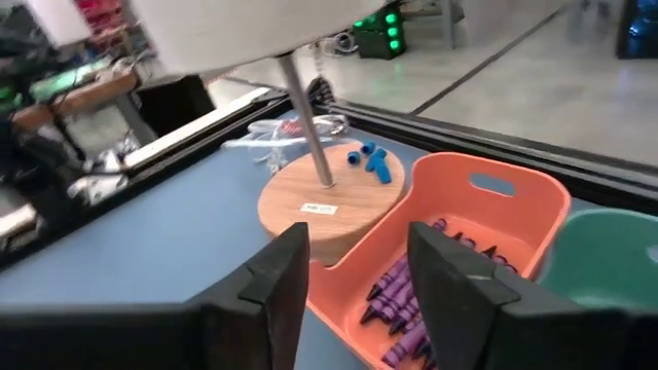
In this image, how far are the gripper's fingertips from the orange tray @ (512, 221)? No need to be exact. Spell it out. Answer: one hundred seventy-one millimetres
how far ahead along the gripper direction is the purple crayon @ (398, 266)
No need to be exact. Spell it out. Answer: one hundred eight millimetres
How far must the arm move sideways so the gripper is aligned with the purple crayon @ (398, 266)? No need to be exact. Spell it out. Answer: forty millimetres right
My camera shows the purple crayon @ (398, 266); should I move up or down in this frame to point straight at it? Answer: down
